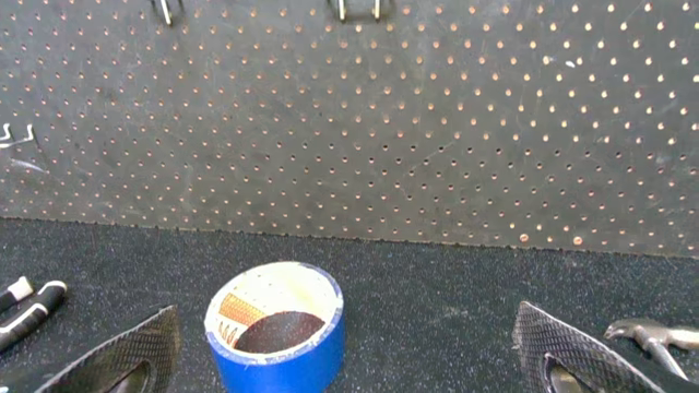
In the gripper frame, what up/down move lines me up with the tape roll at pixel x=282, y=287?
Down: 11.8 centimetres
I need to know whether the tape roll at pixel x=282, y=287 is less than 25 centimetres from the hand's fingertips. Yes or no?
Yes
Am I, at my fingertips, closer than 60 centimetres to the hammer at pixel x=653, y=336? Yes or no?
Yes
